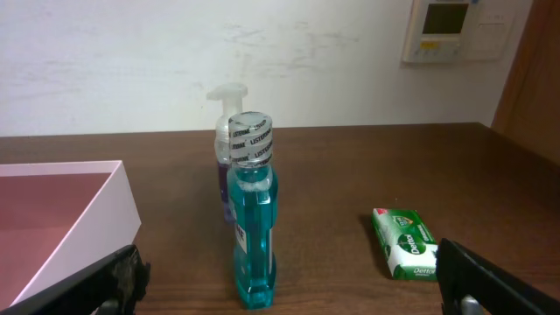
Q1. Nudge the teal mouthwash bottle at [251, 175] a little rightward in the picture: are the green soap packet at [409, 245] and the teal mouthwash bottle at [251, 175] then further apart or closer together?
A1. closer together

Q2. If this photo were printed and then turned round through a half circle, which side would the green soap packet at [409, 245] be on, left or right?
A2. left

